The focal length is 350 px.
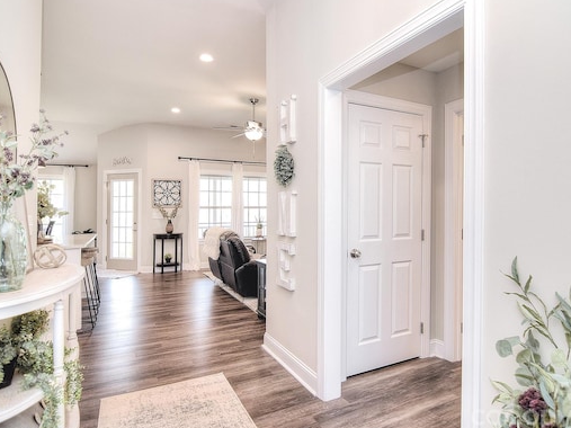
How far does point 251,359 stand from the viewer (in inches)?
123

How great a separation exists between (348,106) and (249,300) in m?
3.32

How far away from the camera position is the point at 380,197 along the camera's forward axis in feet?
9.36

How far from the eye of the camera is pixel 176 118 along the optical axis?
291 inches

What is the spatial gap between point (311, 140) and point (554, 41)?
65.2 inches

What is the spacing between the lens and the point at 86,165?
10984 mm

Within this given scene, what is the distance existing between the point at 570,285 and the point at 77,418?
259 centimetres

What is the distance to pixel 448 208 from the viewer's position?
3.02 m

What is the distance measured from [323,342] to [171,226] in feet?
19.8

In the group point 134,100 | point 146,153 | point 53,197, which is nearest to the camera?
point 134,100

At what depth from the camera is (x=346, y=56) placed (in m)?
2.19

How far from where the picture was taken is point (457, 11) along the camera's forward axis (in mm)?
1407

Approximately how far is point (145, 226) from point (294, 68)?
6.03 meters

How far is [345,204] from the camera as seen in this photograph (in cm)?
271

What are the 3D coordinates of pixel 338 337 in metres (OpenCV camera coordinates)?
(0.38, 0.86, 2.47)

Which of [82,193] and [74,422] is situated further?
[82,193]

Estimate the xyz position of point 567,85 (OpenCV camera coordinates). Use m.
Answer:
(0.89, -0.41, 1.05)

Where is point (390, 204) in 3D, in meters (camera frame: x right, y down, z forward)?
(0.88, -0.08, 2.89)

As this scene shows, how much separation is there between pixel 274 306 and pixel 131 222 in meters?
5.85

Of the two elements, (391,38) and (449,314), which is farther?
(449,314)

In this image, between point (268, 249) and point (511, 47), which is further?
point (268, 249)

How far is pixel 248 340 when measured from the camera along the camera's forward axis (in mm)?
3591

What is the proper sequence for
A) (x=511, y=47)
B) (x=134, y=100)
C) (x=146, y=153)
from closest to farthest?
(x=511, y=47)
(x=134, y=100)
(x=146, y=153)
